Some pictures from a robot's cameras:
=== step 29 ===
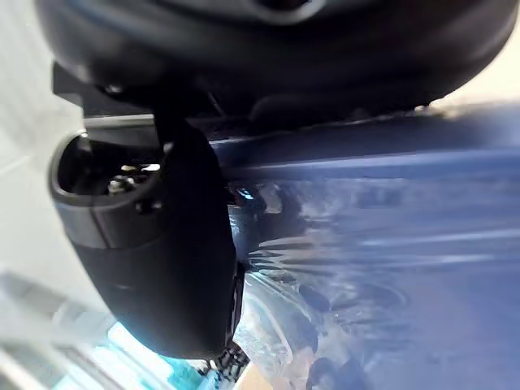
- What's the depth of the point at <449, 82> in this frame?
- roughly 5.9 cm
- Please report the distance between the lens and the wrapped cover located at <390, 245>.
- roughly 8.5 cm
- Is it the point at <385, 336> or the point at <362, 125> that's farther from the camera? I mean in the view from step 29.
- the point at <385, 336>
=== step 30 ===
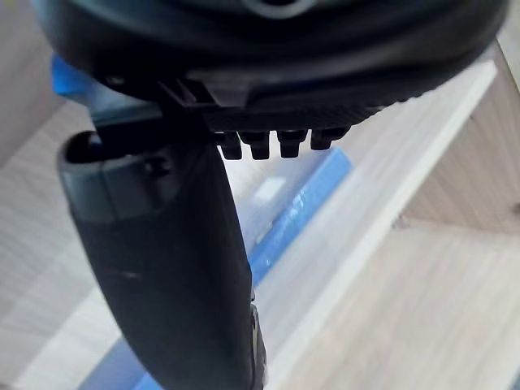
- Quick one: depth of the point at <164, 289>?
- roughly 6.1 cm
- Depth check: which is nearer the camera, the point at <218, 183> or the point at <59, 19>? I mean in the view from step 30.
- the point at <59, 19>
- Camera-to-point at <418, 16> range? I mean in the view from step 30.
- roughly 3.9 cm
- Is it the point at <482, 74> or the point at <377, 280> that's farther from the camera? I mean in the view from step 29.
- the point at <377, 280>
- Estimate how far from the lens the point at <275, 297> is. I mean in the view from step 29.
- roughly 12.2 cm
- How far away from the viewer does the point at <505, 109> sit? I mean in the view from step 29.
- roughly 6.5 cm
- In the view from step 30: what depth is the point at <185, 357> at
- roughly 7.2 cm
